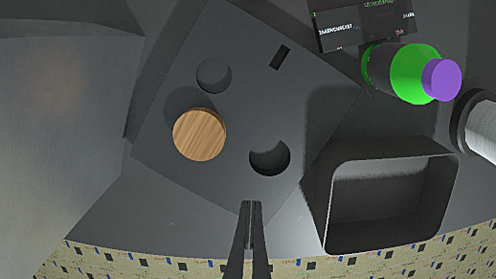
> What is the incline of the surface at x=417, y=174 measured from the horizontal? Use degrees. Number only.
0
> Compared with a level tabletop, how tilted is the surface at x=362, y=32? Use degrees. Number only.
0
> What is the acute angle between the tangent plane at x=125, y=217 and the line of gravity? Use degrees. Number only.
90
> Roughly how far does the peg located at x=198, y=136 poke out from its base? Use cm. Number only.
1.3
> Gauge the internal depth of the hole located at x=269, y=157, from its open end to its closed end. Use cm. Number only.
1.6
